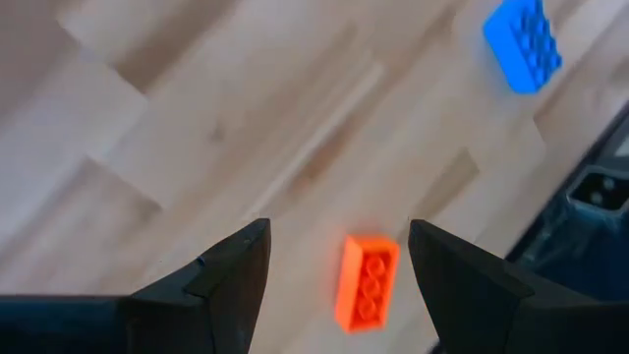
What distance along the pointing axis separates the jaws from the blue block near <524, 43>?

15.0cm

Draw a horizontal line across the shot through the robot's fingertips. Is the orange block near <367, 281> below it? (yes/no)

Yes

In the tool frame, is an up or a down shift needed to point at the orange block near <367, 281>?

Down

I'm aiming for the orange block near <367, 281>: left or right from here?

Right

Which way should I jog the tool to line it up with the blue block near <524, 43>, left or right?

Right

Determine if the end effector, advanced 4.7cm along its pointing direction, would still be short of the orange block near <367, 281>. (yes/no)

Yes

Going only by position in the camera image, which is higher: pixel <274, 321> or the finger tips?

The finger tips

